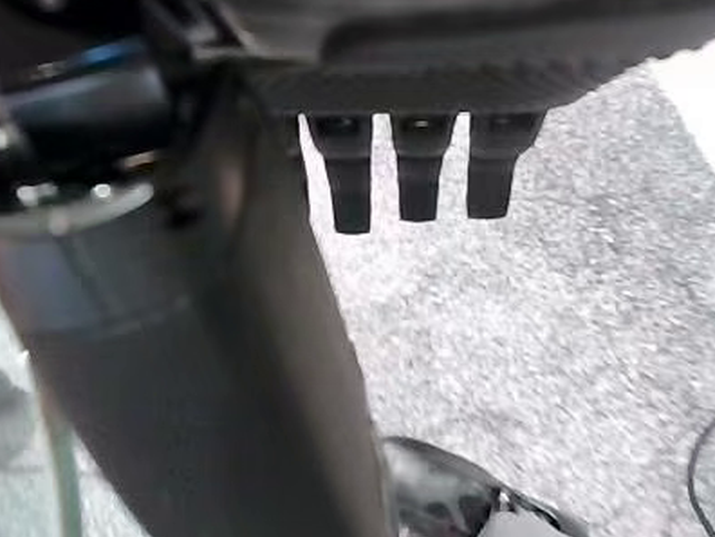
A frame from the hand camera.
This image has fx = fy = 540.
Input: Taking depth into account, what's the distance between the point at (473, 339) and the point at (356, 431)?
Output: 42.8 cm.
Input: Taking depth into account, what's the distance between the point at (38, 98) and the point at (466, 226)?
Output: 49.9 cm.
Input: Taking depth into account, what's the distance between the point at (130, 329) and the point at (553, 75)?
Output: 6.3 cm.
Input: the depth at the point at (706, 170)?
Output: 54.8 cm.
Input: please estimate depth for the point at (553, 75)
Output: 7.5 cm.
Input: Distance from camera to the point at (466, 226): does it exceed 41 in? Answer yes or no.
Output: No.
